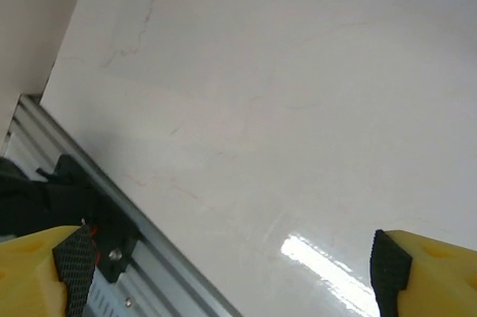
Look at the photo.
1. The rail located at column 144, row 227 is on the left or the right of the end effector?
left
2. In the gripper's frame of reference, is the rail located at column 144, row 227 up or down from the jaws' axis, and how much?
24.4 cm down
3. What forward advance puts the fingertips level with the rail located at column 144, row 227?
~25.9 cm
